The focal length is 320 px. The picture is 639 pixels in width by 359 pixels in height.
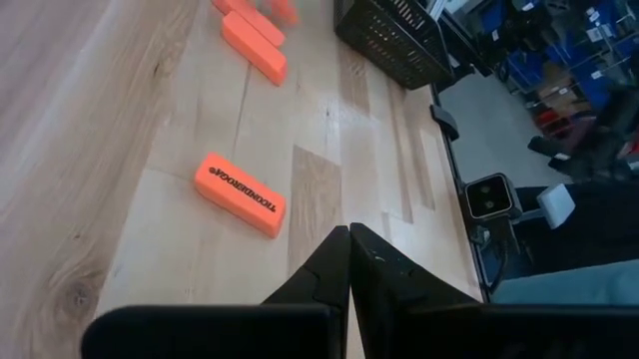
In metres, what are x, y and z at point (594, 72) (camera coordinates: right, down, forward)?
(3.510, -1.424, 4.117)

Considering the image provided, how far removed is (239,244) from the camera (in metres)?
0.174

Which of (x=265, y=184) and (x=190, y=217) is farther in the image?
(x=265, y=184)

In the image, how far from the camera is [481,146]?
2.883 m

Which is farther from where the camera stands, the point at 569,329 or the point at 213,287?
the point at 213,287

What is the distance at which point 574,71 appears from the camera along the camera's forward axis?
14.015 feet

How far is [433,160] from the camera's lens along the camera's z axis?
37.5 cm

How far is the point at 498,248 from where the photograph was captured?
34.0 cm

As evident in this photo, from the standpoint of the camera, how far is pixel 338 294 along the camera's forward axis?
0.201 feet

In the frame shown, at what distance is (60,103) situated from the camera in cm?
14.6

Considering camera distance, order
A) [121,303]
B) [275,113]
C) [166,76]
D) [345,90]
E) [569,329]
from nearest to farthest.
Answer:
[569,329] < [121,303] < [166,76] < [275,113] < [345,90]

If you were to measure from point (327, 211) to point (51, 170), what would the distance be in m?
0.153

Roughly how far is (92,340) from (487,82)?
4.636 metres

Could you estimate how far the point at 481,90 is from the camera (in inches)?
145.00

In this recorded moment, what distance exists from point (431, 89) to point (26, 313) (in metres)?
0.480

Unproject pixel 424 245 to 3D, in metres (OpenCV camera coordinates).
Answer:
(0.092, 0.056, 0.289)

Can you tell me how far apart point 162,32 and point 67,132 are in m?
0.091

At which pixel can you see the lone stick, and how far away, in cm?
[240,193], 17.5 cm
